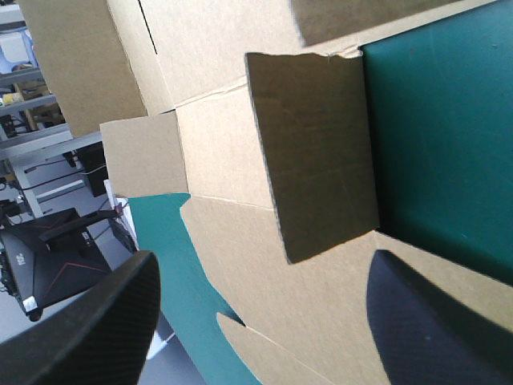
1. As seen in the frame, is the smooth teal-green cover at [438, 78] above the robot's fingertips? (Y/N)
Y
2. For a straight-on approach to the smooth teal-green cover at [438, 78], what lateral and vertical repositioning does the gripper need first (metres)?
right by 0.080, up by 0.050
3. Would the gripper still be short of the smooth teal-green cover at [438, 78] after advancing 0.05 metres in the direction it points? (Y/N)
Y
